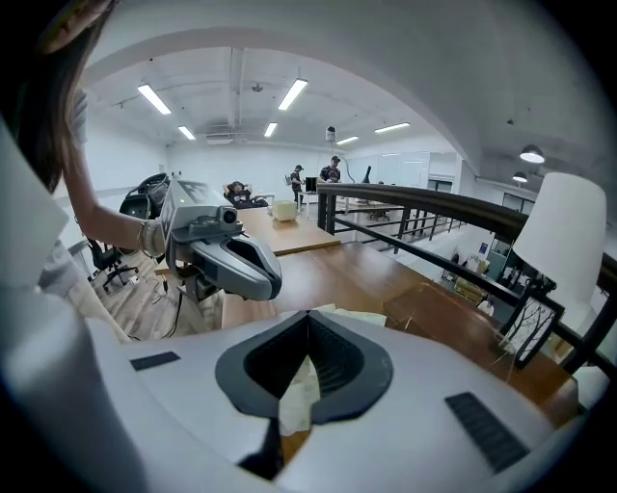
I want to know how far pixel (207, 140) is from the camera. 3.96 m
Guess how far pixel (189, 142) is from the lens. 3.76 m
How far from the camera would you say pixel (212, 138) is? 3.98 m
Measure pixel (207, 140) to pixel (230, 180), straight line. 1.80 m
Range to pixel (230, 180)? 4.72 m
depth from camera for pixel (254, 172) 4.93 m
